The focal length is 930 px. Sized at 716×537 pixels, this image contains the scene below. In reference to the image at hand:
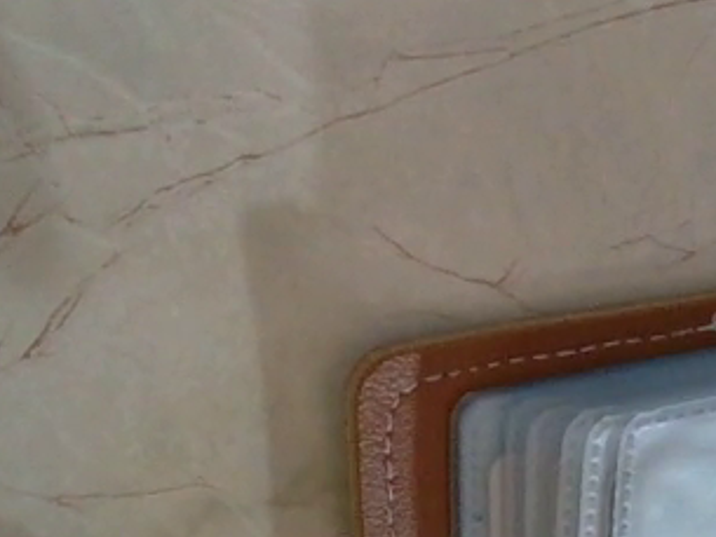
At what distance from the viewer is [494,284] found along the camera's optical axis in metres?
0.102

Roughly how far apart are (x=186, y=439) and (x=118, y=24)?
1.65 inches

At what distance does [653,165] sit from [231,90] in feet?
0.155

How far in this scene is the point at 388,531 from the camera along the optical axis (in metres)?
0.102

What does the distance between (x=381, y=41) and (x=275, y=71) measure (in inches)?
0.42

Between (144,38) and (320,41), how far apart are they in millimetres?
16

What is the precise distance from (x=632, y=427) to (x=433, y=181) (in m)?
0.033

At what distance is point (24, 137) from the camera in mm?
85

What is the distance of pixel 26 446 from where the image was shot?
9.3 centimetres

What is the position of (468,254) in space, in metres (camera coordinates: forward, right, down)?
(0.100, 0.012, -0.001)

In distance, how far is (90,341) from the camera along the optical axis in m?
0.092

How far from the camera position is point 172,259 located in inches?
3.61

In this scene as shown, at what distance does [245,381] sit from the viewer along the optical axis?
0.097m

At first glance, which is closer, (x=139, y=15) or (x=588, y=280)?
(x=139, y=15)

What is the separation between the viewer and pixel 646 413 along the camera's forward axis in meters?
0.092

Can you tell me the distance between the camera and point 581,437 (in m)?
0.092

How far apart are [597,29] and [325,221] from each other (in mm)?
35

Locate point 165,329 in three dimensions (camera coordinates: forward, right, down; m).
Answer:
(0.094, -0.019, 0.006)

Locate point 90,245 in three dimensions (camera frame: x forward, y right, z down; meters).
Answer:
(0.089, -0.025, -0.002)
